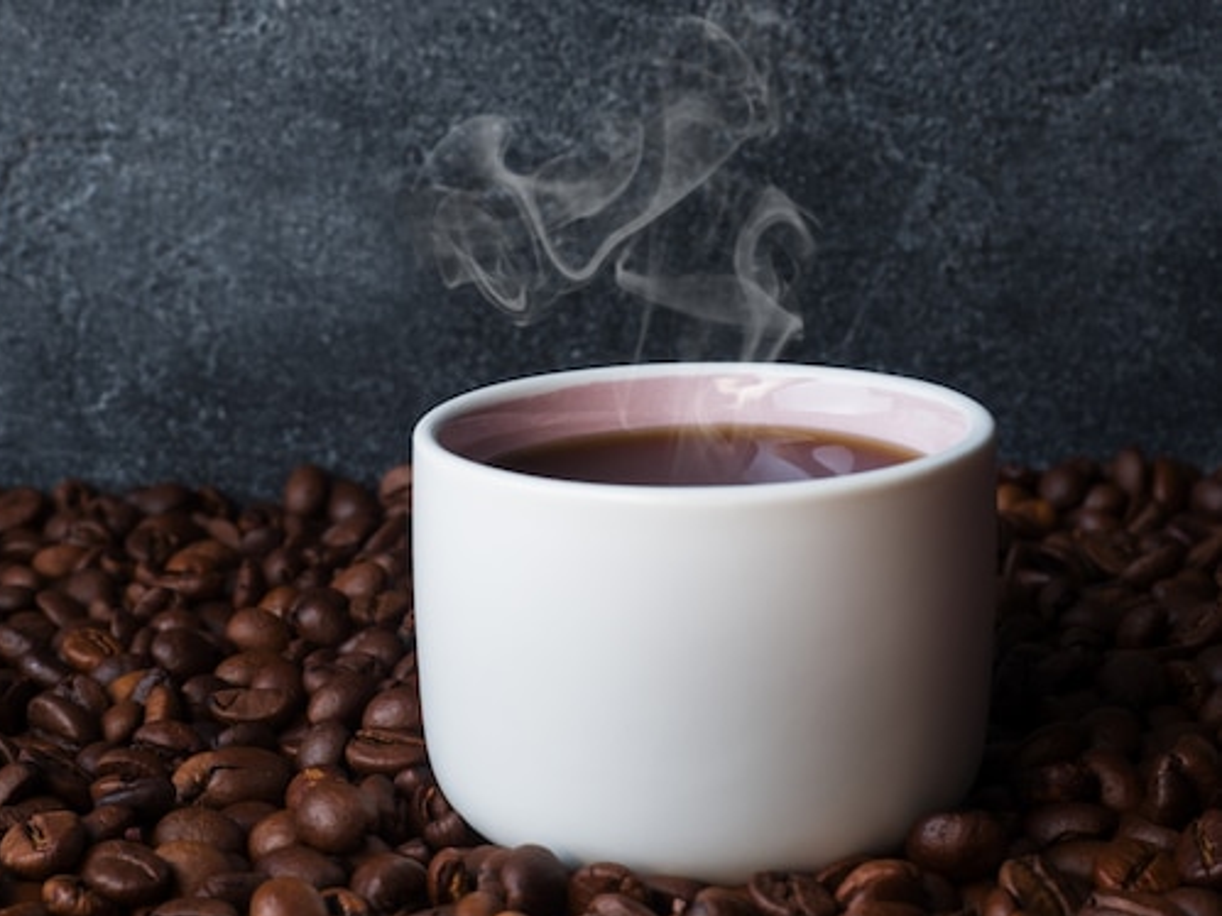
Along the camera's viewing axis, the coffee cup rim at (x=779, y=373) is 401mm out.
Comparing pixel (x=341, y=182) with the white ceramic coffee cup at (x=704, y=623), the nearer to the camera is the white ceramic coffee cup at (x=704, y=623).
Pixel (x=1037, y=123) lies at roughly 502mm from the camera.
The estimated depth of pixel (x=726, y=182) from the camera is 506mm.
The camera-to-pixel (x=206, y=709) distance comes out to 425mm.
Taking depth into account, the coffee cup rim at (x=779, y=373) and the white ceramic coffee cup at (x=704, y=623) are 52mm apart.
